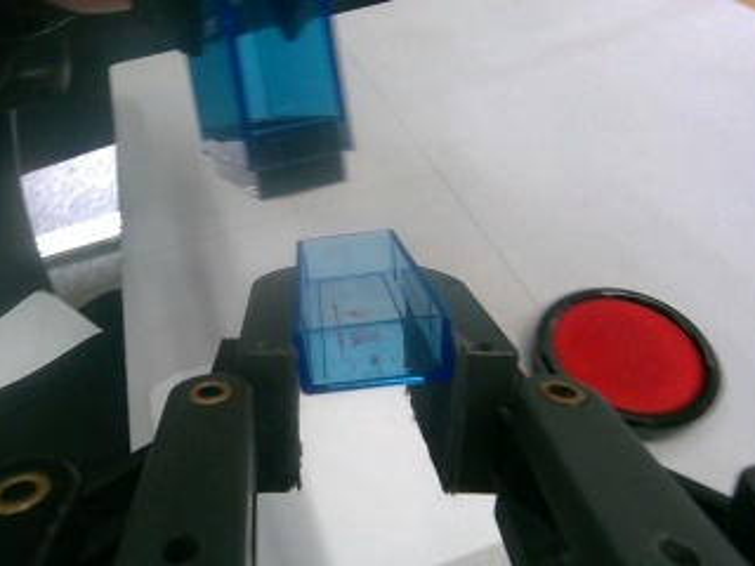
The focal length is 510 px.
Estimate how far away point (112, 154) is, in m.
1.50
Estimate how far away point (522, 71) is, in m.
0.38
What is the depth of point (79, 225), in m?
1.32
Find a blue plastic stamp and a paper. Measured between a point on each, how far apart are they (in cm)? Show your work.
Blue plastic stamp: pixel (404, 326), depth ≈ 8.2 cm
Paper: pixel (38, 331), depth ≈ 30.4 cm
Gap across the image ≈ 17.7 cm
Depth gap = 30.4 − 8.2 = 22.2 cm
Total distance = √(gap across the image² + depth gap²) = √(17.7² + 22.2²) = 28.4 cm
